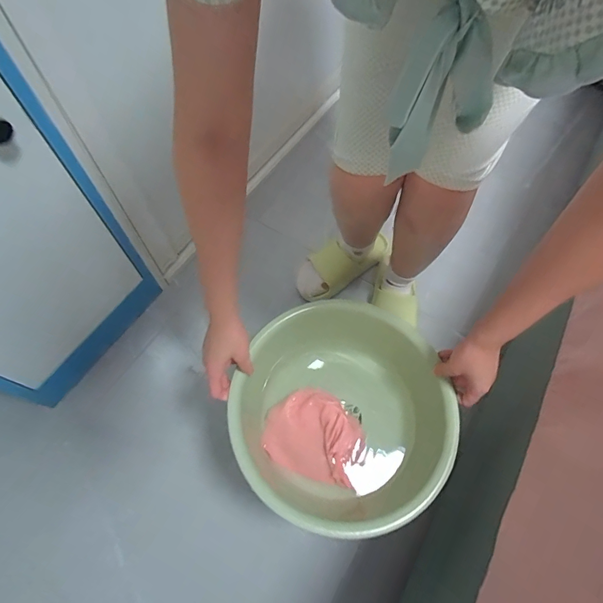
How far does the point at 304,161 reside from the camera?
117.9 centimetres

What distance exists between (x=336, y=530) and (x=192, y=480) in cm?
42.7

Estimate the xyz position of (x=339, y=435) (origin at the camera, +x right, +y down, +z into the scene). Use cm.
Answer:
(5.9, 20.7, 59.6)

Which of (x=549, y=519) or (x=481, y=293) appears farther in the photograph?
(x=481, y=293)

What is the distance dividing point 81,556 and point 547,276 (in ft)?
2.71

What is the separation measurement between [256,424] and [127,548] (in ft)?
1.16

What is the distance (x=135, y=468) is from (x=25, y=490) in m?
0.18

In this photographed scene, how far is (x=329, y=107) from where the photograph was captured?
1.15 meters

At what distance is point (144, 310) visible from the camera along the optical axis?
863 millimetres

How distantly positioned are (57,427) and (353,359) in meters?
0.59

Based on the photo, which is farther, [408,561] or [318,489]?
[408,561]

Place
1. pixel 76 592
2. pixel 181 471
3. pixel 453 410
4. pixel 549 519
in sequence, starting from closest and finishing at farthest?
pixel 549 519
pixel 453 410
pixel 76 592
pixel 181 471

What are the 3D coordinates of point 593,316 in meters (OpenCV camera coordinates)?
(0.380, 0.019, 0.501)

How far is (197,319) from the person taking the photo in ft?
2.98

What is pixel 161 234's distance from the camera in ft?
2.70

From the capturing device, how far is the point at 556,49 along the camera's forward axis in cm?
19.5

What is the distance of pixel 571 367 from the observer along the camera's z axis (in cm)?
48.4

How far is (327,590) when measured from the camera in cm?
67.3

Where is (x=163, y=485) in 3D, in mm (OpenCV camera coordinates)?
(-273, 364, 766)

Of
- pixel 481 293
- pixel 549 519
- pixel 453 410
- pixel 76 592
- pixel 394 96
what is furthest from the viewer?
pixel 481 293

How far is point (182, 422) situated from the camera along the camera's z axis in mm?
825

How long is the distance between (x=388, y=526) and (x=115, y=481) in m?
0.54

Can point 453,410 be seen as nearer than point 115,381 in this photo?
Yes
